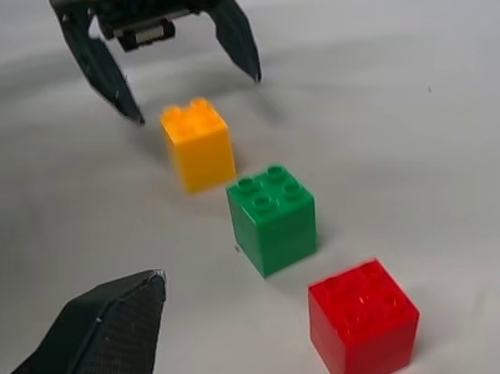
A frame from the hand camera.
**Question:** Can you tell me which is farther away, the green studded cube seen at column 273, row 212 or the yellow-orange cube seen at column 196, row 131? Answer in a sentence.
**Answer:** The yellow-orange cube is the more distant one.

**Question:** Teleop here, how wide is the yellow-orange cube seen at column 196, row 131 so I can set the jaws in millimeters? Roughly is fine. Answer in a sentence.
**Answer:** I'd put it at 34 millimeters.

